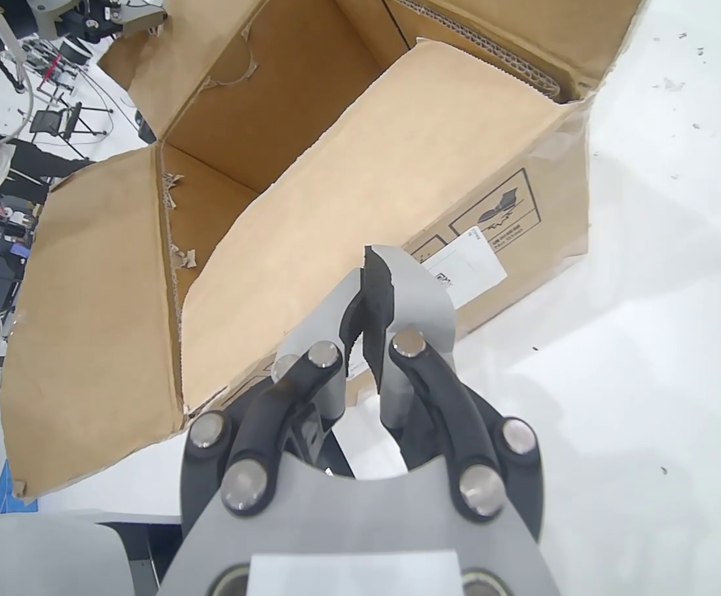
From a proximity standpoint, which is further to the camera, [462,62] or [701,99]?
[701,99]

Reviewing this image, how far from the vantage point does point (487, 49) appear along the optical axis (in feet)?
0.380

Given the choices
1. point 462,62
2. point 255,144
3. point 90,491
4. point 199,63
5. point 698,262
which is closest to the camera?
point 462,62

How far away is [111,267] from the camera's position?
23.3 centimetres

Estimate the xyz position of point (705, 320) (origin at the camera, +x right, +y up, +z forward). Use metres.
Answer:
(0.207, -0.015, 0.168)

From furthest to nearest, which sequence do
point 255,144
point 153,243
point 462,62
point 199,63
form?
point 255,144 → point 199,63 → point 153,243 → point 462,62

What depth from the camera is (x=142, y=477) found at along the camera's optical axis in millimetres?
1658

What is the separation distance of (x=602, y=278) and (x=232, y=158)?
370 millimetres

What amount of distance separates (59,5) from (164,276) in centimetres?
26.7

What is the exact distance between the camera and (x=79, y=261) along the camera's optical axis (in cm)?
24.4

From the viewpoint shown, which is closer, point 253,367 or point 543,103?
point 543,103

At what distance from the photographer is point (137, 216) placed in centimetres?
25.2

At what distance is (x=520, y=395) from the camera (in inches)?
8.82

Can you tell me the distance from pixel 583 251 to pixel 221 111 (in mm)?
347

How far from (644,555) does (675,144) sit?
26.2cm

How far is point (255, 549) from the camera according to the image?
0.055 meters

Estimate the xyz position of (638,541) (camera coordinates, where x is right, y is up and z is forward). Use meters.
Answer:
(0.162, -0.144, 0.171)

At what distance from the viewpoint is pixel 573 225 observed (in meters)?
0.159

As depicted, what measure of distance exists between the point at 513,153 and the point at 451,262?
0.056m

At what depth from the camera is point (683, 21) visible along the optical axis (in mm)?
185

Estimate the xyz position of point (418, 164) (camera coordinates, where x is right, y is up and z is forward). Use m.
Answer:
(0.024, 0.059, 0.133)

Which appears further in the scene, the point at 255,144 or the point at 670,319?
the point at 255,144

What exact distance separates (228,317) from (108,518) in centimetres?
54.5
